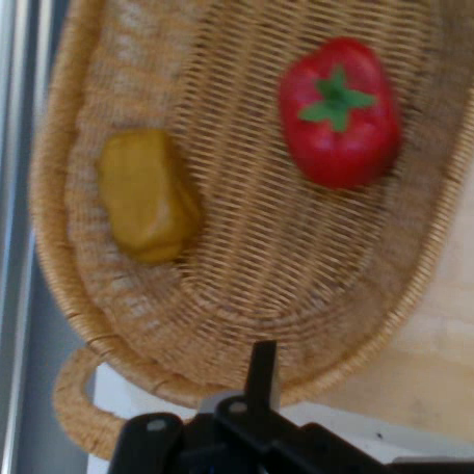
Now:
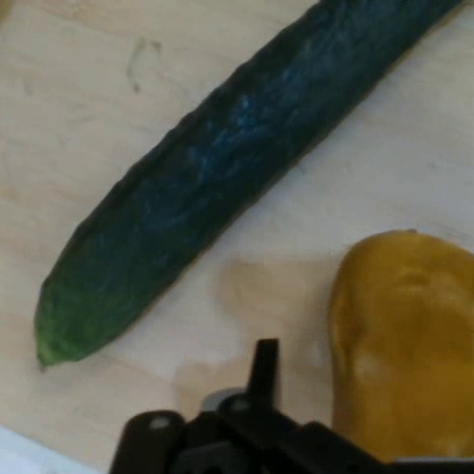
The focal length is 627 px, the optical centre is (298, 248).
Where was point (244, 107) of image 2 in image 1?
out of view
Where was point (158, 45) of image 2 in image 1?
out of view
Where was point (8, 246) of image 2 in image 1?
out of view
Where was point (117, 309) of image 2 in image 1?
out of view
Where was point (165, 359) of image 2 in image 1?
out of view
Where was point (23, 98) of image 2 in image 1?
out of view
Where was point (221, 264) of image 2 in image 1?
out of view
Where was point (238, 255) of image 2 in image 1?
out of view
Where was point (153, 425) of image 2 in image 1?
on the gripper
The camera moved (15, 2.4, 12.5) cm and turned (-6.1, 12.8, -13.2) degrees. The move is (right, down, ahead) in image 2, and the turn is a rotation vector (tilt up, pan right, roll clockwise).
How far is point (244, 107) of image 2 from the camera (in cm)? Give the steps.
Match in image 1: out of view, so can't triangulate
Depth ~ 21.8 cm
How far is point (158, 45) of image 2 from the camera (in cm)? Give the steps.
Match in image 1: out of view, so can't triangulate
Depth ~ 26.0 cm
